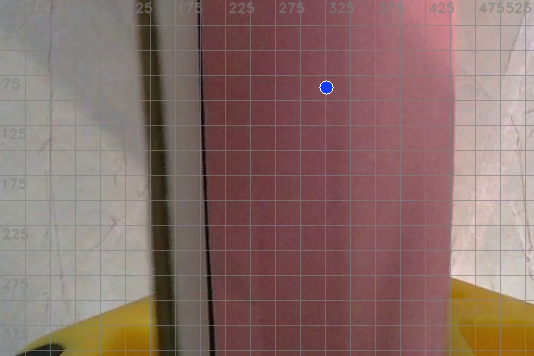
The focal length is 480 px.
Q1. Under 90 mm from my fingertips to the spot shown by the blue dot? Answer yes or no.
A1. yes

